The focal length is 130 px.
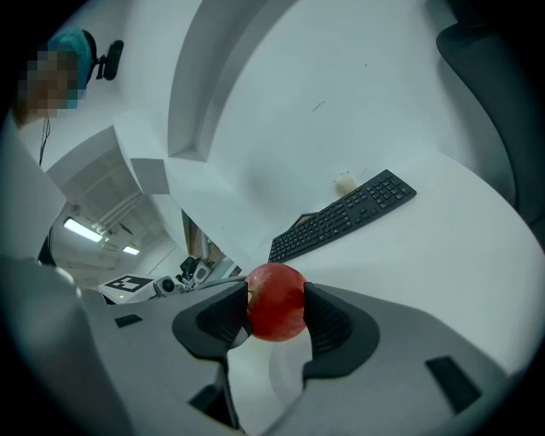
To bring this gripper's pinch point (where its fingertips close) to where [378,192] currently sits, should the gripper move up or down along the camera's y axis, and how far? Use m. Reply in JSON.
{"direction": "up", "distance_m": 0.115}

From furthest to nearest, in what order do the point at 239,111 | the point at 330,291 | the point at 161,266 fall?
the point at 161,266 > the point at 239,111 > the point at 330,291

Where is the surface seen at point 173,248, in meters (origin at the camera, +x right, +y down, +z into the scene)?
(-4.431, 1.281, 4.714)

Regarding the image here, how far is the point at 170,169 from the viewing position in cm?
57.0

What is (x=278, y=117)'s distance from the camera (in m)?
0.363

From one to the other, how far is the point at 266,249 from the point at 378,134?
598 mm

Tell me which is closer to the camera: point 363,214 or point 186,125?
point 363,214

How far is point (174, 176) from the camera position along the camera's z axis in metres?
0.600

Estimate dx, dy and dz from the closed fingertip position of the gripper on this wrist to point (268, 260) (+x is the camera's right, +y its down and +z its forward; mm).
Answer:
(-15, 92, 336)

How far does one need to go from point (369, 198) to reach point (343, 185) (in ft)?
0.354

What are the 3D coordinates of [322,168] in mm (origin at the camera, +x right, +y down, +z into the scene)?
(160, -172, 405)

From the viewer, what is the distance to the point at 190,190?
1.980 ft

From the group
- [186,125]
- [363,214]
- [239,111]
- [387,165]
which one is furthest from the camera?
[186,125]

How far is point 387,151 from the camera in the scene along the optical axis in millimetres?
266

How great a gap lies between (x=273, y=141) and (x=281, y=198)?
0.248m

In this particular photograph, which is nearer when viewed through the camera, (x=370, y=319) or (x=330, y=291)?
(x=370, y=319)

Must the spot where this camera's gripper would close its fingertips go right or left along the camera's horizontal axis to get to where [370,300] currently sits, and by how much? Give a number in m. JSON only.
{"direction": "right", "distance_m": 0.067}

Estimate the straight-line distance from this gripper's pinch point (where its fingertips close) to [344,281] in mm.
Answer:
175

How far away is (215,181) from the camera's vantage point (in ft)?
2.277

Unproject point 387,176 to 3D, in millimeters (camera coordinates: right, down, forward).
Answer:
(283, -106, 254)

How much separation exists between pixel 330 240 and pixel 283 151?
344 mm

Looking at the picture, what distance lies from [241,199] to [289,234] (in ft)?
1.394

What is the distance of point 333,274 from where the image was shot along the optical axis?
9.16 inches

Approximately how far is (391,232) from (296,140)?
1.234 ft

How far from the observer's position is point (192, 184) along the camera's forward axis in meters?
0.616

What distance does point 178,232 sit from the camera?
7.862 feet

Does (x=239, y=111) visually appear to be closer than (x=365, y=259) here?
No
